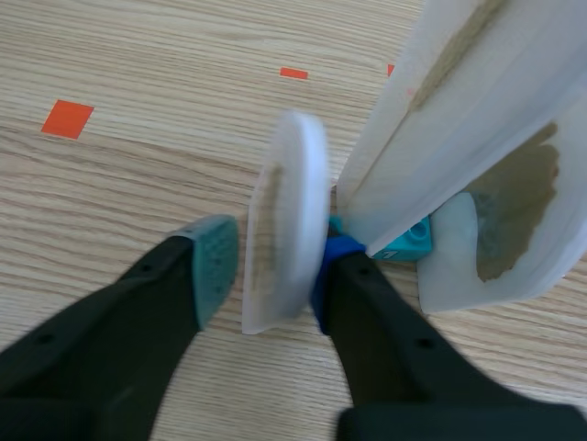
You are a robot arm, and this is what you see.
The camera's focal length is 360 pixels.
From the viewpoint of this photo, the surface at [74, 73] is 7.3 inches away.
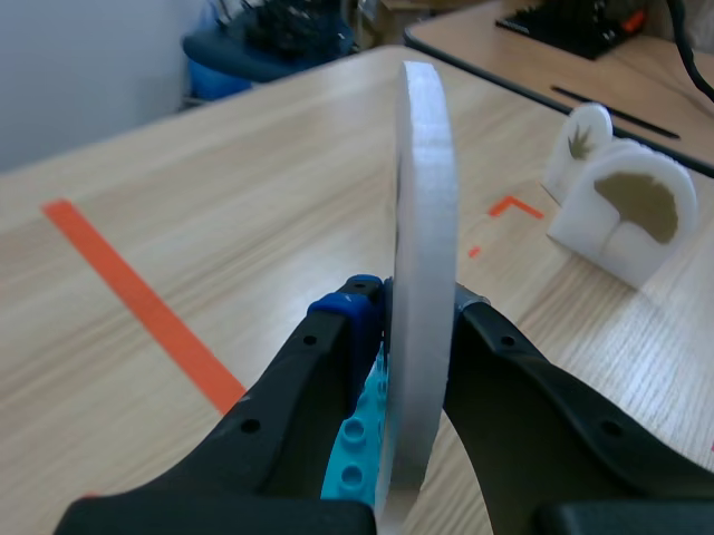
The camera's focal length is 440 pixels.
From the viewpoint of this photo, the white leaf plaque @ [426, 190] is 3.0 inches away.
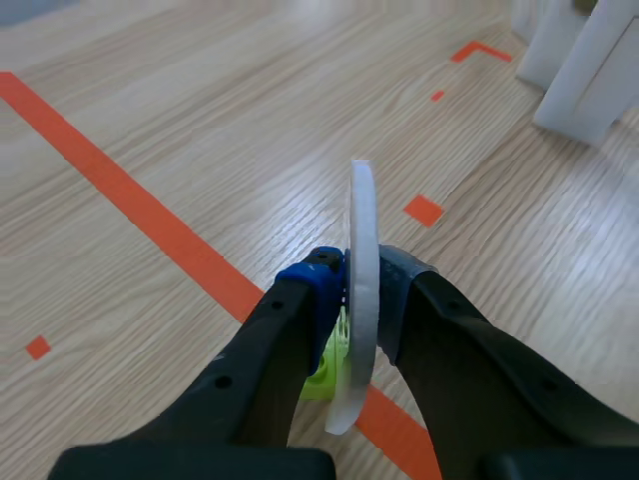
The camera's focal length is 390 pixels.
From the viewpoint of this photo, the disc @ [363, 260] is 4.7 inches away.
